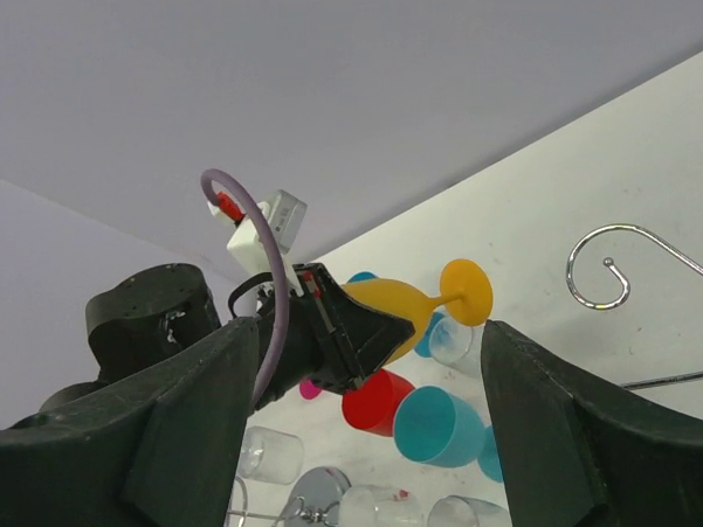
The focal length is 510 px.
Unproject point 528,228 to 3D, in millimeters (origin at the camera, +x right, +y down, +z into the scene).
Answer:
(268, -53, 755)

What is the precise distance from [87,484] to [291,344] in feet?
0.964

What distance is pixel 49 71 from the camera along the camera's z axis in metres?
0.730

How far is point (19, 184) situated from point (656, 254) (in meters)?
1.031

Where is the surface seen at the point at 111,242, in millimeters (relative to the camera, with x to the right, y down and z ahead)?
(-472, -42, 1025)

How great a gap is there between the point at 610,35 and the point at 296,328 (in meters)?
0.607

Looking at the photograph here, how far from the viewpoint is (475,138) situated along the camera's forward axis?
824mm

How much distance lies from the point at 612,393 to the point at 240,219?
0.320m

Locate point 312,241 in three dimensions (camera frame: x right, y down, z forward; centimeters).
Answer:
(-7.9, -4.7, 107.3)

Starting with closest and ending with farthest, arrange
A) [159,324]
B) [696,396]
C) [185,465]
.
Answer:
[185,465]
[159,324]
[696,396]

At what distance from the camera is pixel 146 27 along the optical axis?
26.37 inches

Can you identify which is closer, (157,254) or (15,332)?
(15,332)

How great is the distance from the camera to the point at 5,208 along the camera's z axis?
90.2 cm

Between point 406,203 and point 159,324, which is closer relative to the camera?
point 159,324

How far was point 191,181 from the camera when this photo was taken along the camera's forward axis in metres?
0.923

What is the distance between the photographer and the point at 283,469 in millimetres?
685

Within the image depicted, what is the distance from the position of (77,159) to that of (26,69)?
0.177 m

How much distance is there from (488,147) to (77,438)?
0.849m

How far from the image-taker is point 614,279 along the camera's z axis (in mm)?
626

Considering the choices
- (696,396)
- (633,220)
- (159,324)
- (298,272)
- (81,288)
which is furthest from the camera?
(81,288)

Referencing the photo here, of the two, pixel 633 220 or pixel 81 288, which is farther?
pixel 81 288

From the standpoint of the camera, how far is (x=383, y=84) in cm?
74.0

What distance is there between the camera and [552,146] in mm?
785
